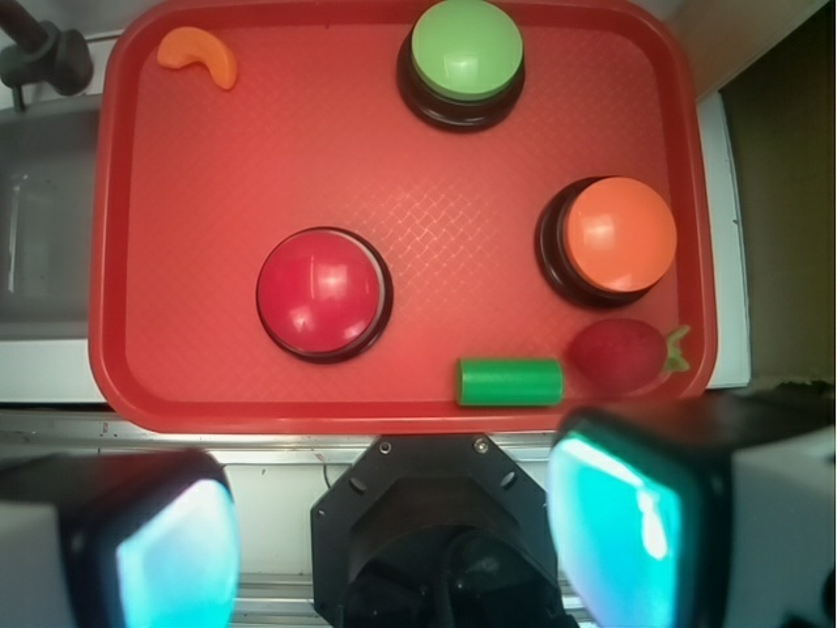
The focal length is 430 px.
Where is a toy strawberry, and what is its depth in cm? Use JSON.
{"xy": [620, 355], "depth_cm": 25.9}
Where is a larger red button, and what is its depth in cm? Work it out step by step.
Position in the image: (317, 291)
Opposite edges: (256, 295), (390, 295)
Size in the image = 390 - 256 = 134 px
Actual size ~ 7.9 cm
Depth = focal length * actual size / size in the image = 430 * 7.9 / 134 = 25.4 cm
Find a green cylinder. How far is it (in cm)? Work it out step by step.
Position in the image: (509, 381)
Opposite edges: (457, 383), (564, 383)
Size in the image = 564 - 457 = 107 px
Actual size ~ 6.6 cm
Depth = focal length * actual size / size in the image = 430 * 6.6 / 107 = 26.5 cm
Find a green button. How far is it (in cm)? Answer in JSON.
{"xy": [467, 49], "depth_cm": 25.8}
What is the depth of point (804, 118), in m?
0.240
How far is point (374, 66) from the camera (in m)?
0.292
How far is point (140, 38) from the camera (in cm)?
28.0
